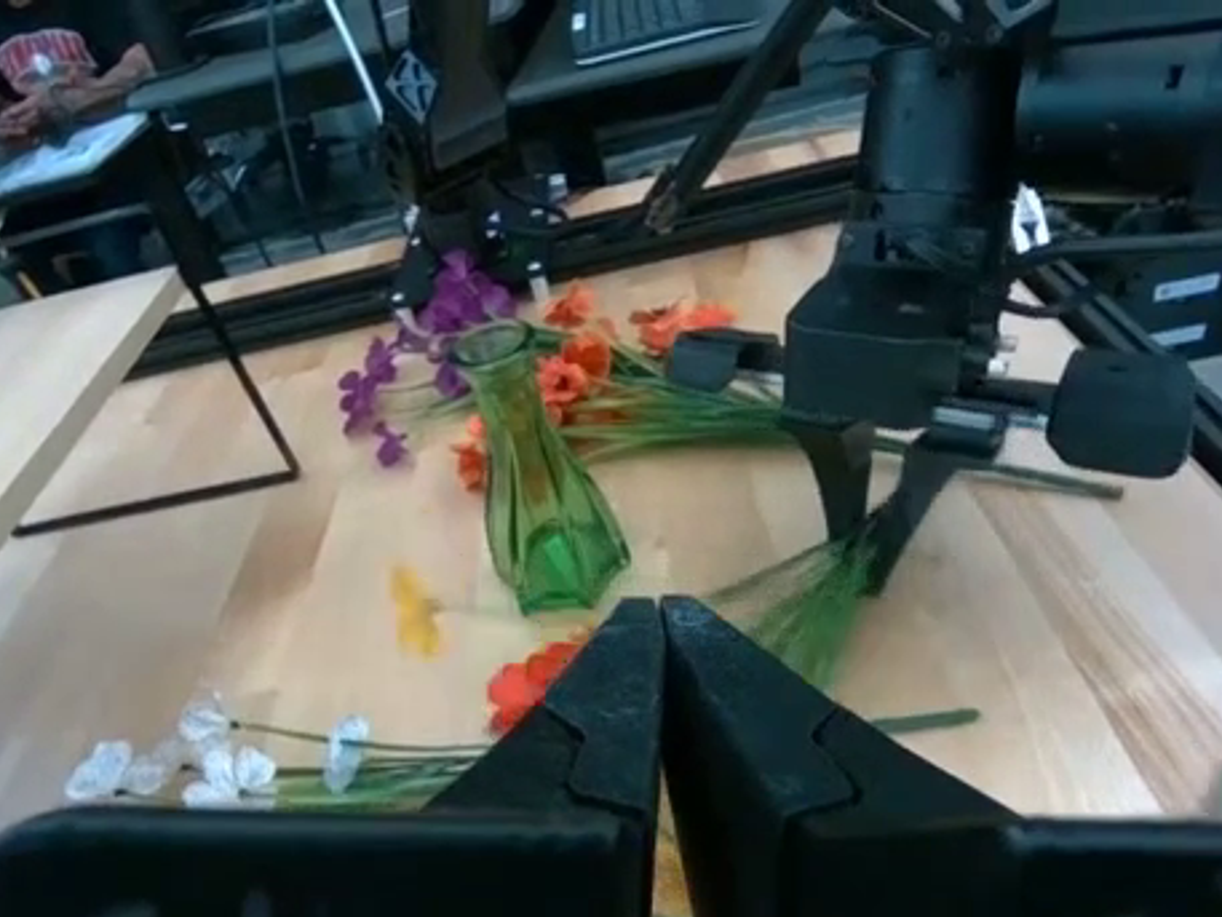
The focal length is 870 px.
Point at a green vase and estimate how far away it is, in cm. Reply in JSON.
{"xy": [554, 536], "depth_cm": 39.0}
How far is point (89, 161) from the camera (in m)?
1.677
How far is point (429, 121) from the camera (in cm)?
55.9
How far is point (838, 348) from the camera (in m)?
0.280
